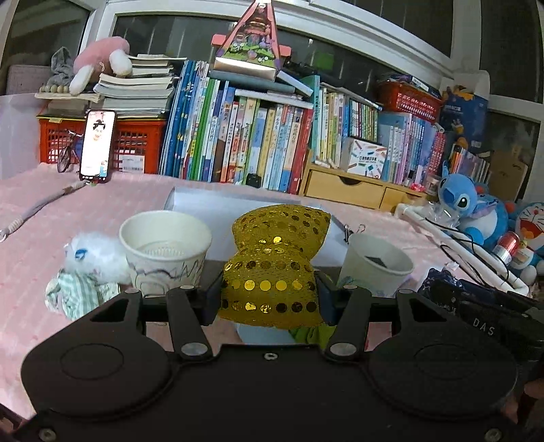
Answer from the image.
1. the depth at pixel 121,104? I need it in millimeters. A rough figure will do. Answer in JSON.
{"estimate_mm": 469}
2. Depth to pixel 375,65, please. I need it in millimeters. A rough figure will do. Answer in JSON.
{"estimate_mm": 788}
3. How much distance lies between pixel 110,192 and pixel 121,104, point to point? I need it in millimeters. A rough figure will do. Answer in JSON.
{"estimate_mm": 214}
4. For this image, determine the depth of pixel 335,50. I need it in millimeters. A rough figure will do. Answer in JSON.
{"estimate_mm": 760}
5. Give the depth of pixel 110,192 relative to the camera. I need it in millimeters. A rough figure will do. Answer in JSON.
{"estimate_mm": 430}
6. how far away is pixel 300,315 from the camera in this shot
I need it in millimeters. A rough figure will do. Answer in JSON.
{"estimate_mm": 121}
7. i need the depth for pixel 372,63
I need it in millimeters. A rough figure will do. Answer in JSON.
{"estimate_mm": 785}
